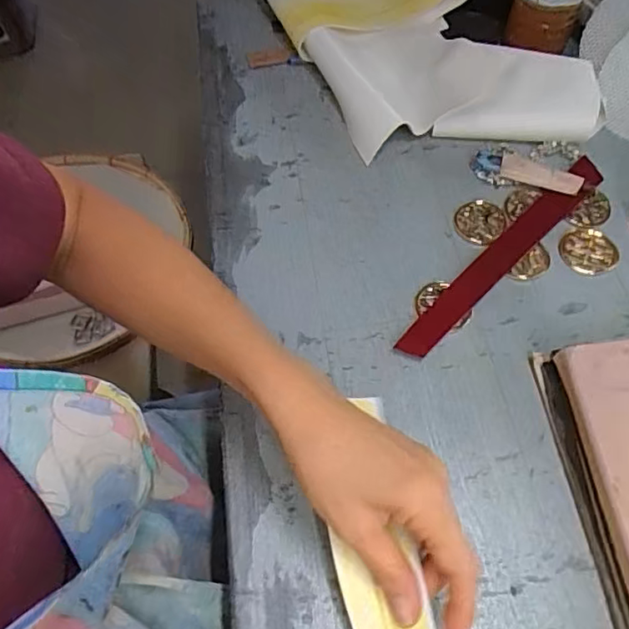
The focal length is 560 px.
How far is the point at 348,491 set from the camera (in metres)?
0.300

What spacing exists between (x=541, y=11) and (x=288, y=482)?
0.511 meters

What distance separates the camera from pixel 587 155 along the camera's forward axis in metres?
0.521

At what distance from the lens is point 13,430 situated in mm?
259

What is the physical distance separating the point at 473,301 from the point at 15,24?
5.828 feet

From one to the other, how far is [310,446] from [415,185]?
30.8cm

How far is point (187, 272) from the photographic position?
35.5 centimetres

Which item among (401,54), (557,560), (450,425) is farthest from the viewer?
(401,54)

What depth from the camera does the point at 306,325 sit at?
453 millimetres

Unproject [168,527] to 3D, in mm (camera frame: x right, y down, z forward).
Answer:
(-113, 165, 436)

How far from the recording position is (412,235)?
0.495m

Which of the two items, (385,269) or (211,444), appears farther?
(211,444)

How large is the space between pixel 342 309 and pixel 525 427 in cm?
16.5

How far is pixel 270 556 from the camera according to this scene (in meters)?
0.375

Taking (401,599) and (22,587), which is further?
(401,599)

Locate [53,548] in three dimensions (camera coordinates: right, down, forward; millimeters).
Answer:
(-129, 116, 278)

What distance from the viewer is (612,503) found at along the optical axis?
0.346m

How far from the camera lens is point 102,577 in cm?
30.6

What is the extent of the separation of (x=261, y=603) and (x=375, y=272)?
0.264 meters

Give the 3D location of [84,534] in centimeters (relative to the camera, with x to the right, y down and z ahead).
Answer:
(-12.0, 11.5, 29.6)

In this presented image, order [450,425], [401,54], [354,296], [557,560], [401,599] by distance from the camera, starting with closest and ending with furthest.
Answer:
[401,599] < [557,560] < [450,425] < [354,296] < [401,54]

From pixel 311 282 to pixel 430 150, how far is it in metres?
0.190
